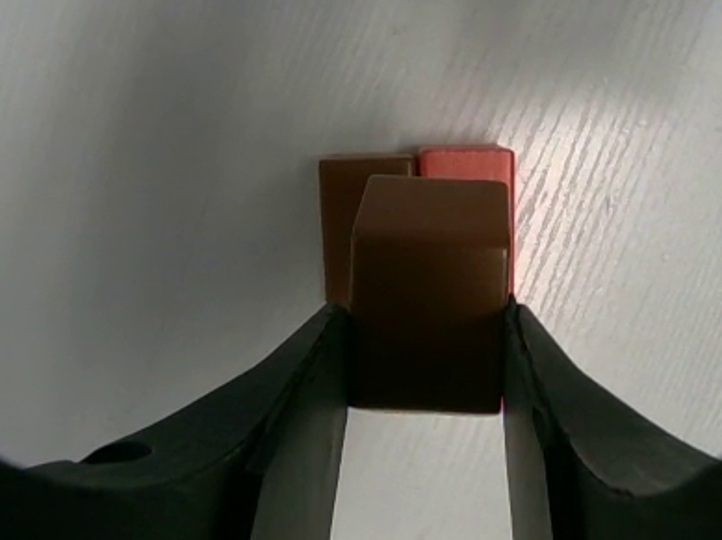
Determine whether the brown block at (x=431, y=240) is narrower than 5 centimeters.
Yes.
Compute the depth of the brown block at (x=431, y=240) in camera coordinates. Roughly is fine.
The depth is 5 inches.
